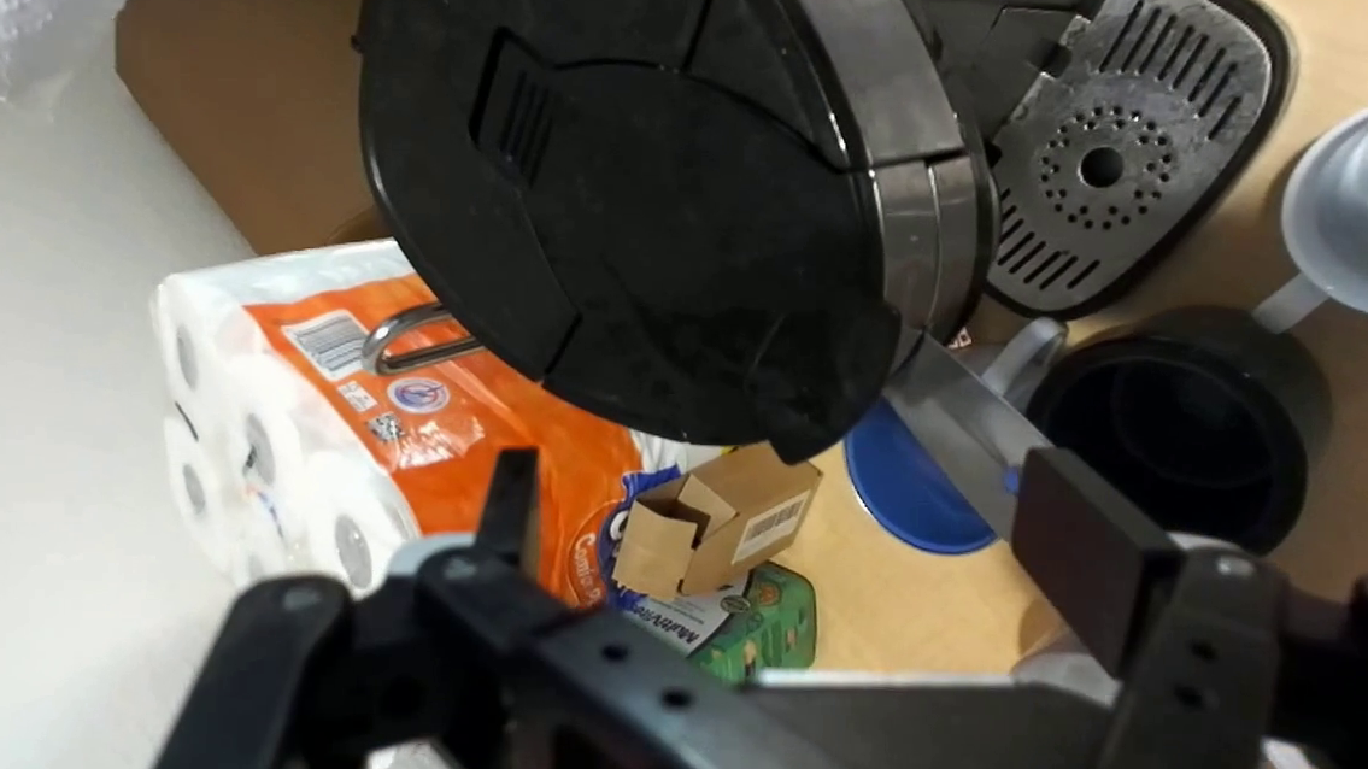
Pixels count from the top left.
### Give the depth of the lid at pixel (681, 176) relative to the camera.
20.9 centimetres.

### Measure longest side of the cardboard box at pixel (714, 523).
15.1 centimetres.

### What depth would a depth sensor at the camera report for the cardboard box at pixel (714, 523)?
54.1 centimetres.

